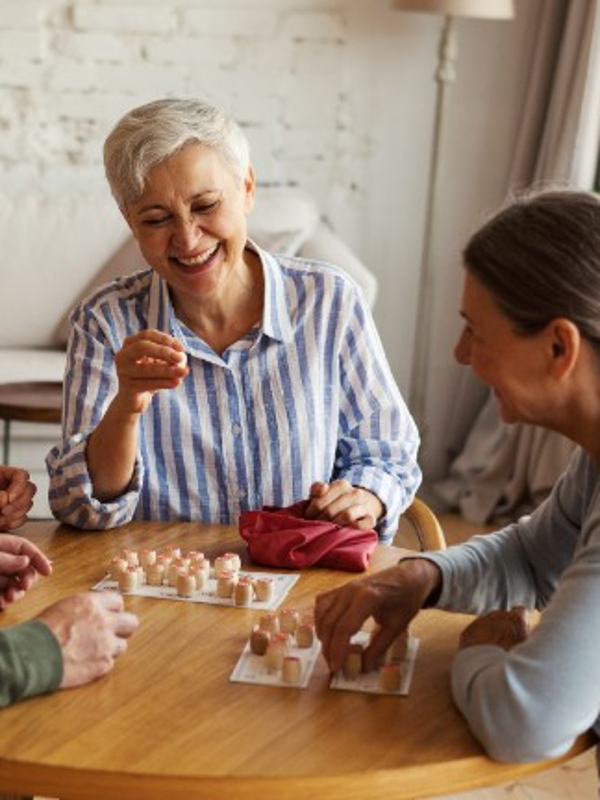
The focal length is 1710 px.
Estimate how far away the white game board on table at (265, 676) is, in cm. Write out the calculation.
Edge pixels: (234, 665), (316, 665)
Physical span ≈ 9.3 cm
Apparent span = 316 - 234 = 82 px
Depth = focal length × physical span / apparent span = 1710 × 9.3 / 82 = 193.9 cm
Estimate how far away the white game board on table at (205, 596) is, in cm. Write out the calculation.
Edge pixels: (91, 588), (293, 588)
Physical span ≈ 26.5 cm
Apparent span = 293 - 91 = 202 px
Depth = focal length × physical span / apparent span = 1710 × 26.5 / 202 = 224.3 cm
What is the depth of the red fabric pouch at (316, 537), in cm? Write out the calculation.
Edge pixels: (238, 533), (378, 540)
Physical span ≈ 19.3 cm
Apparent span = √((378 - 238)² + (540 - 533)²) = 140 px
Depth = focal length × physical span / apparent span = 1710 × 19.3 / 140 = 235.7 cm
